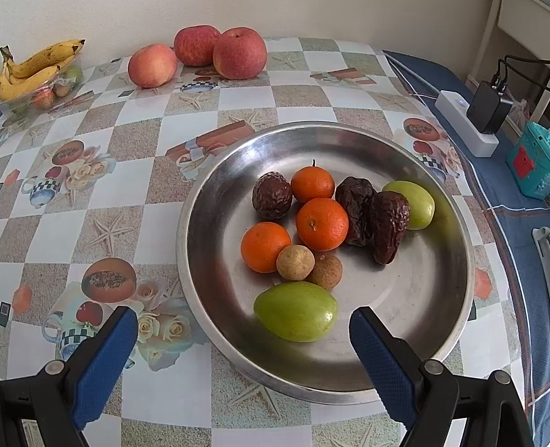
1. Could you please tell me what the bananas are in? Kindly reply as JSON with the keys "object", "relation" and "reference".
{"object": "bananas", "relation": "in", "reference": "clear container"}
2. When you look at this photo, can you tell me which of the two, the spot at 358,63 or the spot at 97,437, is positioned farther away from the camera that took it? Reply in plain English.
The spot at 358,63 is further.
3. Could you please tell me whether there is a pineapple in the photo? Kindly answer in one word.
No
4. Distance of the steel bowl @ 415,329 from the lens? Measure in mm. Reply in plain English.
Looks like 182 mm.
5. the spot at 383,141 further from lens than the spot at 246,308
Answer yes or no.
Yes
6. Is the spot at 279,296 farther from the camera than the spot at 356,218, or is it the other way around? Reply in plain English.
The spot at 356,218, I'd say.
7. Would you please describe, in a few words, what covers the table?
A checkered, patterned tablecloth
